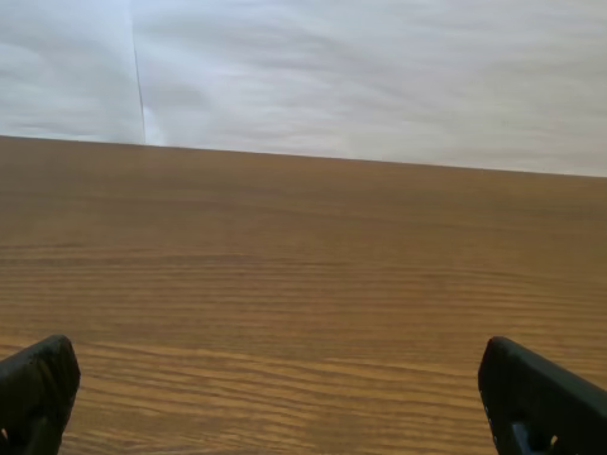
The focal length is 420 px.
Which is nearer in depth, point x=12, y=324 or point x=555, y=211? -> point x=12, y=324
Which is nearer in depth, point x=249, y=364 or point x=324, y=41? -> point x=249, y=364
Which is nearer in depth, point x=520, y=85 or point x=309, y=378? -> point x=309, y=378
